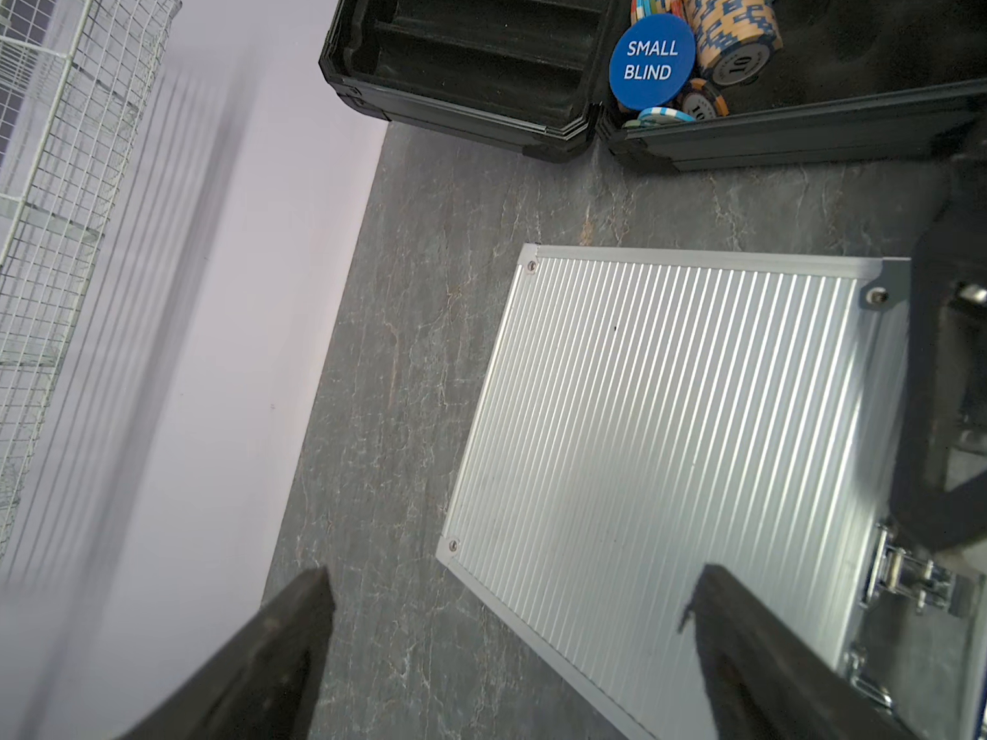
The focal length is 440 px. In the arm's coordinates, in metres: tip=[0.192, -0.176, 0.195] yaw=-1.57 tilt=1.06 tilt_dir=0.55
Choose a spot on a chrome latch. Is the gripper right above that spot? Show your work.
Chrome latch: pixel (891, 563)
Where the gripper would land: (740, 554)
Gap right in the picture ≈ 0.057 m
Gap up in the picture ≈ -0.001 m
Picture right, in the arm's axes = (cos(yaw), sin(yaw)) = (cos(-1.57), sin(-1.57)) = (0.001, -1.000)
Picture up, in the arm's axes = (-sin(yaw), cos(yaw)) = (1.000, 0.001)
Move = gap right · picture right + gap up · picture up = 0.057 · (0.001, -1.000) + (-0.001) · (1.000, 0.001) = (-0.001, -0.057) m
Target = tip + move = (0.192, -0.176) + (-0.001, -0.057) = (0.191, -0.233) m
Length of the move = √((-0.001)² + (-0.057)²) = 0.057 m
Lined up (within 0.02 m)? 0.057 ≥ 0.02, so no
